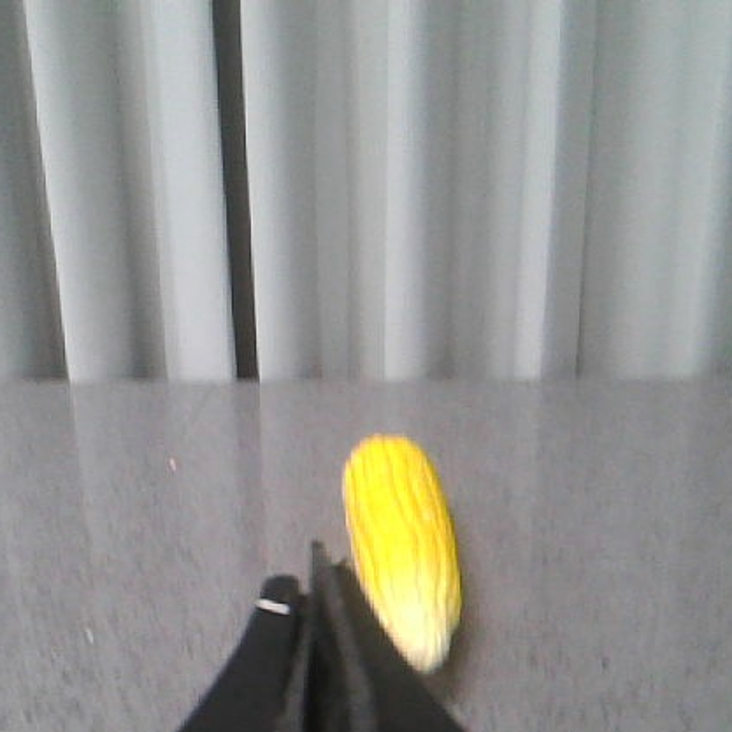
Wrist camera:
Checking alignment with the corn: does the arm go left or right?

Right, that's it.

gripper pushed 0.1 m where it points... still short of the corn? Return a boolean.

true

